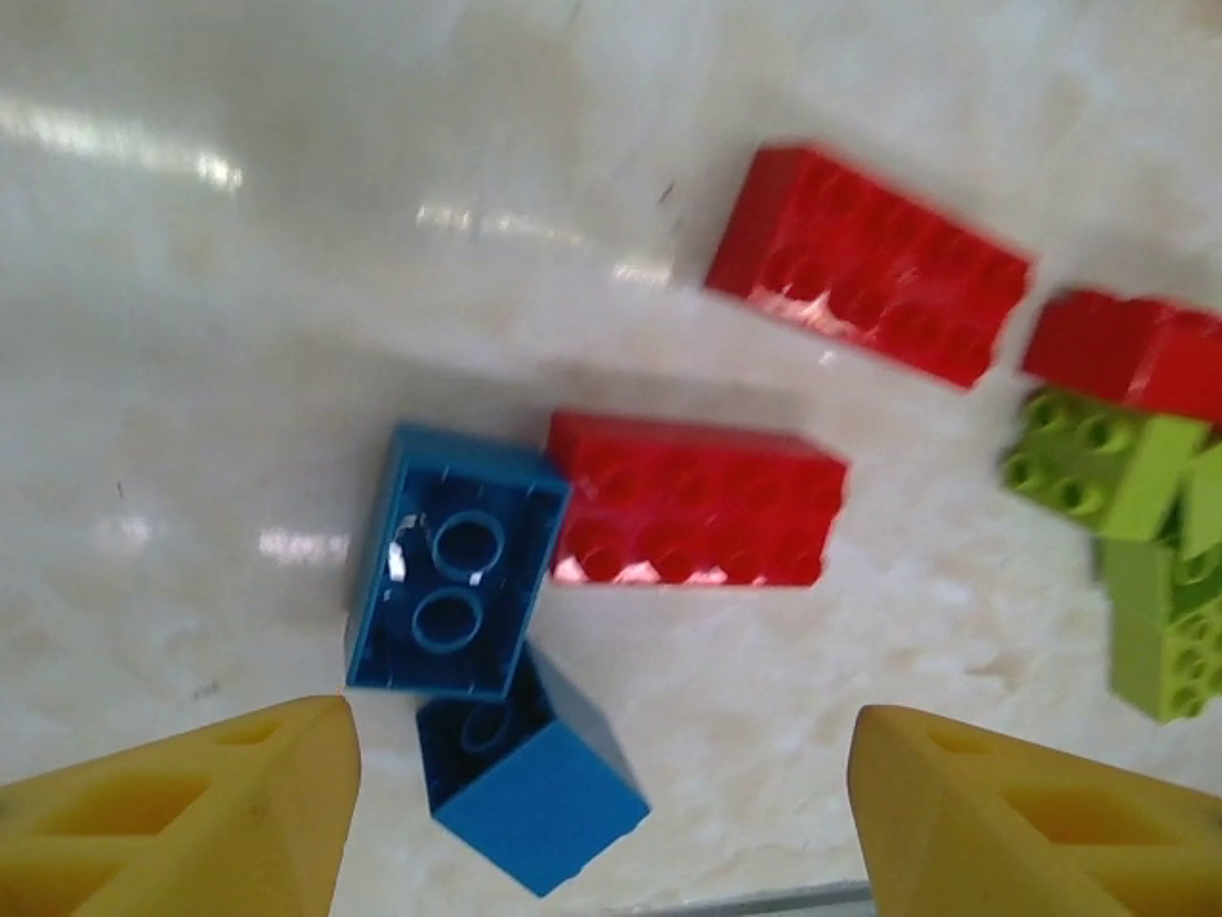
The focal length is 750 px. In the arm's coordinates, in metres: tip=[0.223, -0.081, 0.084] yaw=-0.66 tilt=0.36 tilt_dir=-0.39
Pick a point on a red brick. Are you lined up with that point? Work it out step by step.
Red brick: pixel (697, 501)
Going straight down, the gripper lands at: (504, 547)
Offset right in the image ≈ 0.040 m
Offset up in the image ≈ 0.004 m
Image right, in the arm's axes = (cos(yaw), sin(yaw)) = (cos(-0.66), sin(-0.66)) = (0.790, -0.613)
Image up, in the arm's axes = (-sin(yaw), cos(yaw)) = (0.613, 0.790)
Move = offset right * image right + offset up * image up = 0.040 * (0.790, -0.613) + 0.004 * (0.613, 0.790) = (0.034, -0.021) m
New position = tip + move = (0.223, -0.081) + (0.034, -0.021) = (0.257, -0.102) m
Distance to move = sqrt(0.034^2 + (-0.021)^2) = 0.040 m
Lined up (within 0.02 m)? 0.040 >= 0.02, so no
